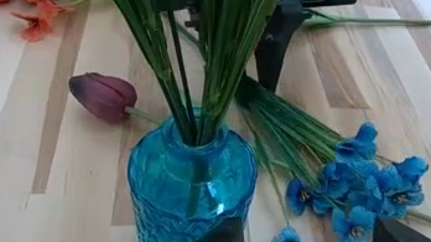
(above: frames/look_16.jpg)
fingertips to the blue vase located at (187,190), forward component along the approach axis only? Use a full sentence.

The gripper's remaining advance to be level with the blue vase located at (187,190) is 7.7cm.

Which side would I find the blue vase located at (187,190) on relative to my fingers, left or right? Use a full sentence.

To bring the tool in line with the blue vase located at (187,190), nudge it left.

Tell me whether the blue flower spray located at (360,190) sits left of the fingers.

no

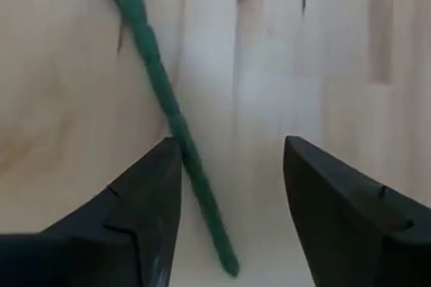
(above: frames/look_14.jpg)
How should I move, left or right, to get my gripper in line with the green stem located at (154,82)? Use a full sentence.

For alignment with the green stem located at (154,82), the direction of travel is left.

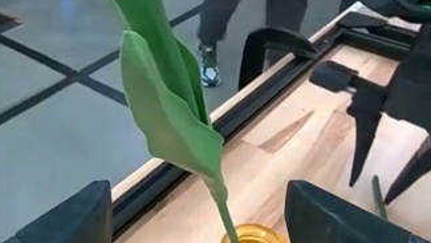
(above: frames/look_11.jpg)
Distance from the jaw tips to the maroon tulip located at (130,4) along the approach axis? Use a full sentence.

The axial distance from the jaws to the maroon tulip located at (130,4) is 2.8cm.

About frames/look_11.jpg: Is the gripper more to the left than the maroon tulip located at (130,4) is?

no

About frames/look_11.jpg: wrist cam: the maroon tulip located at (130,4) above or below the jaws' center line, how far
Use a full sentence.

On the wrist cam picture, the maroon tulip located at (130,4) is away from where the fingers aim, vertically, by 4.7cm up.

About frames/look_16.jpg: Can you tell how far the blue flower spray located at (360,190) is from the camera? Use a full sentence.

Seen from the camera, the blue flower spray located at (360,190) lies at a depth of 28.6cm.

